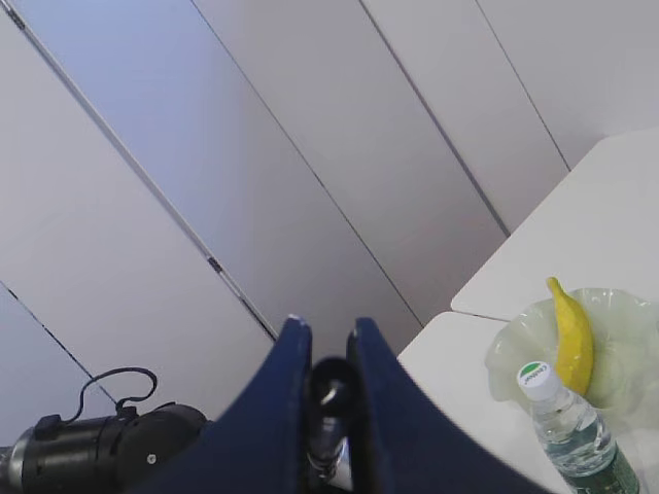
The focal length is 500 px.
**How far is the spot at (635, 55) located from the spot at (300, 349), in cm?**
Straight line: 117.9 cm.

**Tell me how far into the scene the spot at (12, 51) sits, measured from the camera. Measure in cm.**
114.3 cm from the camera.

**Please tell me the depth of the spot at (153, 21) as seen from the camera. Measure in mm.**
Its depth is about 1280 mm.

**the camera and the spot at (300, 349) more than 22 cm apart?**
No

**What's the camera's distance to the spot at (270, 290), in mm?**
It's 1394 mm away.

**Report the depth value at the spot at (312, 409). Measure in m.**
I'd estimate 0.092 m.

